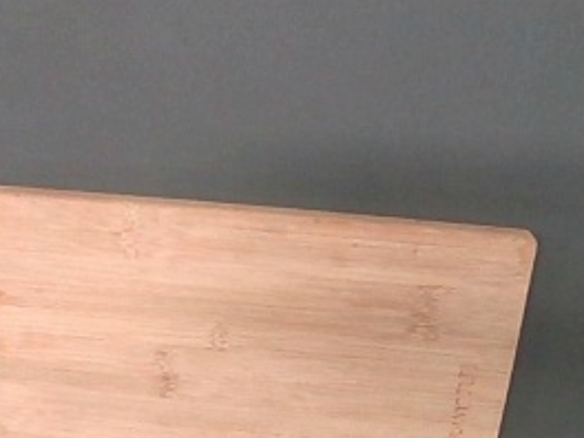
Q: Tell me how far into the scene the point at (416, 173) sits, measured from the camera. I need it in m. Number only.
A: 0.513
Q: Measure the straight-line distance from the point at (434, 405) to the point at (209, 386). I need it in m. Number only.
A: 0.142
Q: How far apart, point to point, are the point at (310, 286) and the point at (175, 251)? I need it in m. Number only.
A: 0.084
Q: So how far away from us is the point at (209, 386) in this picture? I need it in m. Number only.
A: 0.541
Q: What depth does the camera see the point at (102, 421) at? I need it in m. Number only.
A: 0.550
Q: Tell me the distance between the point at (102, 421) and the point at (416, 173). I need it in m. Number only.
A: 0.256
Q: What's the depth to the point at (310, 286)? I need it in m. Number only.
A: 0.520
Q: what is distance of the point at (434, 405) to the camera
I need it in m. Number only.
A: 0.545
